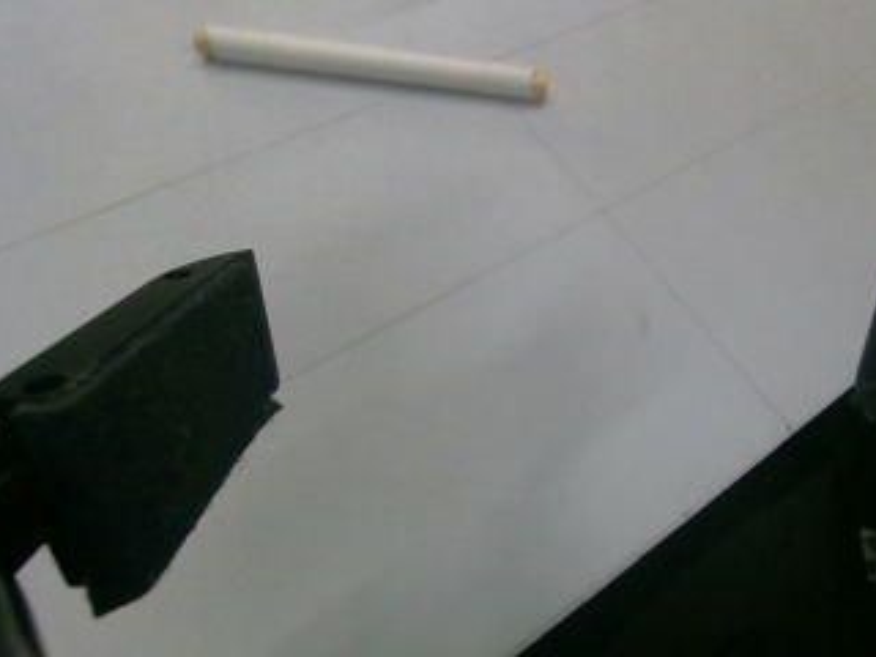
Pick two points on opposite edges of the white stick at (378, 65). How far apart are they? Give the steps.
Real size ≈ 14.6 cm
Edge pixels: (194, 41), (547, 87)
Apparent size = √((547 − 194)² + (87 − 41)²) = 356 px
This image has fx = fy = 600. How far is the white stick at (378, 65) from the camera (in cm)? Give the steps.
Depth = focal length × real size ÷ apparent size = 600 × 14.6 ÷ 356 = 24.6 cm
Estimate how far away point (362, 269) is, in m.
0.212
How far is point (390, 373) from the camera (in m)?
0.196
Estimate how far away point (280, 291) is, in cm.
20.4
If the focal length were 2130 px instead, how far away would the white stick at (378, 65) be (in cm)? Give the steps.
Depth = focal length × real size ÷ apparent size = 2130 × 14.6 ÷ 356 = 87.4 cm
